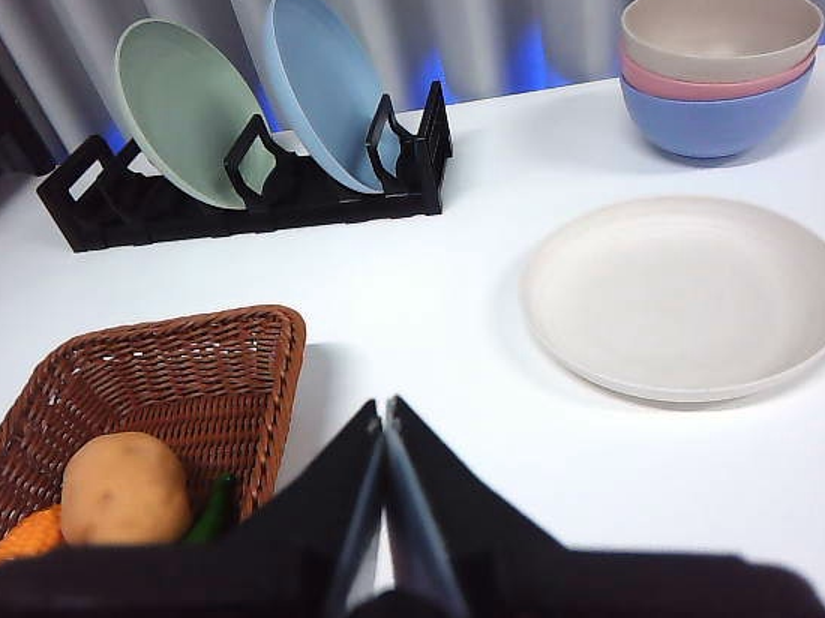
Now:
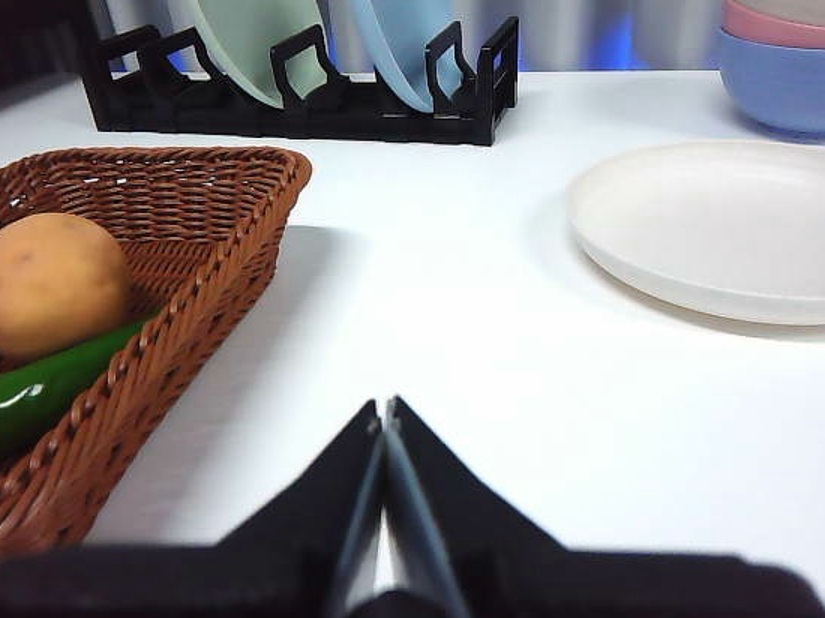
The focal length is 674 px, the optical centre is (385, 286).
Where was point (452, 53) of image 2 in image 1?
[387, 123]
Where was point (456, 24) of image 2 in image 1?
[385, 97]
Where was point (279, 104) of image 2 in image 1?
[241, 205]
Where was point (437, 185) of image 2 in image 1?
[404, 272]
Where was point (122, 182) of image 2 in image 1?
[138, 355]
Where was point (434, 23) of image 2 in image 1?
[364, 94]
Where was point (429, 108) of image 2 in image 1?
[378, 190]
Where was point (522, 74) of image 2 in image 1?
[451, 111]
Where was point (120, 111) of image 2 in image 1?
[93, 232]
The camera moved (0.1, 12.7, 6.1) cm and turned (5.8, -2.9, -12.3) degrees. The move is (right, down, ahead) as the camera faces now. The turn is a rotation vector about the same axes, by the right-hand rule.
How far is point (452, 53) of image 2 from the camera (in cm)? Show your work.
In image 1: (387, 123)
Lens distortion: small
Without the rotation = (387, 123) rotated by (-5.8, 2.9, 12.3) degrees = (447, 201)
Disparity in y = 201 - 53 = 148 px
Pixels from centre = 201 - 286 = -85 px
Depth = (focal length × move down - pixels from centre × move ahead) / disparity = (674 × 12.7 - (-85) × 6.1) / 148 = (8559.8 - (-518.5)) / 148 = 9078.3 / 148 = 61.3 cm
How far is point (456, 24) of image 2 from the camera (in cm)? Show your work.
In image 1: (385, 97)
Lens distortion: small
Without the rotation = (385, 97) rotated by (-5.8, 2.9, 12.3) degrees = (451, 176)
Disparity in y = 176 - 24 = 152 px
Pixels from centre = 176 - 286 = -110 px
Depth = (focal length × move down - pixels from centre × move ahead) / disparity = (674 × 12.7 - (-110) × 6.1) / 152 = (8559.8 - (-671)) / 152 = 9230.8 / 152 = 60.7 cm
